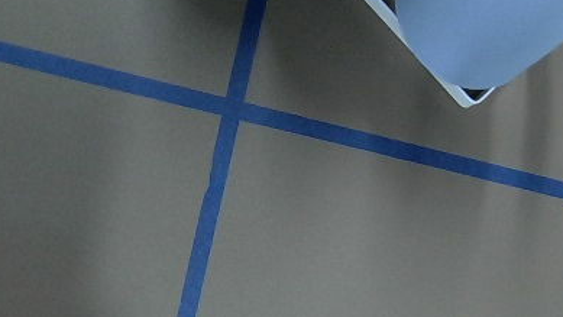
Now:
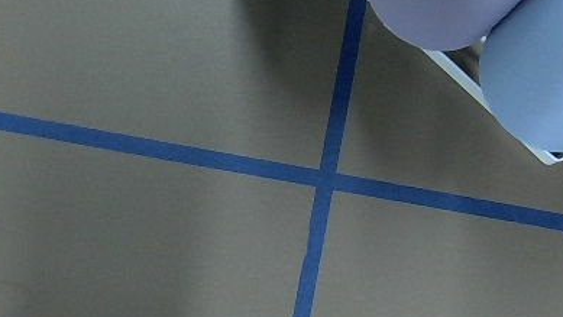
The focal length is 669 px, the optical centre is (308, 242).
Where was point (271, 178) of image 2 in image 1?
[173, 104]
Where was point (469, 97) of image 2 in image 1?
[386, 28]
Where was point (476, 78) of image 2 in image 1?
[392, 6]
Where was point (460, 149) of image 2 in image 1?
[376, 86]
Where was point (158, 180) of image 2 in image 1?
[46, 97]
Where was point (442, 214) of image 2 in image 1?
[353, 153]
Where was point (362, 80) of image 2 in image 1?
[276, 3]
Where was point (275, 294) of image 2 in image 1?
[173, 229]
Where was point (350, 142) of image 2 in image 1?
[261, 70]
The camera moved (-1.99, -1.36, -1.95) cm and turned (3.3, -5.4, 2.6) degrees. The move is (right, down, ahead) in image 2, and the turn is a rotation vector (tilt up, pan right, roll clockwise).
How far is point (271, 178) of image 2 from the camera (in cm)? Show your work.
Match in image 1: (173, 104)
Lens distortion: small
Corrected for the turn = (173, 104) rotated by (-3.3, 5.4, -2.6) degrees = (233, 150)
Shift in x = 233 - 271 = -38 px
Pixels from centre = 233 - 308 = -75 px
Depth = (focal length · move right - pixels from centre · move ahead) / shift = (669 · (-1.99) - (-75) · (-1.95)) / (-38) = (-1331.31 - 146.25) / (-38) = -1477.56 / (-38) = 38.9 cm
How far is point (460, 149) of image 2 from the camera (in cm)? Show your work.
Match in image 1: (376, 86)
Lens distortion: small
Corrected for the turn = (376, 86) rotated by (-3.3, 5.4, -2.6) degrees = (433, 120)
Shift in y = 120 - 149 = -29 px
Pixels from centre = 120 - 242 = -122 px
Depth = (focal length · move down - pixels from centre · move ahead) / shift = (669 · (-1.36) - (-122) · (-1.95)) / (-29) = (-909.84 - 237.9) / (-29) = -1147.74 / (-29) = 39.6 cm
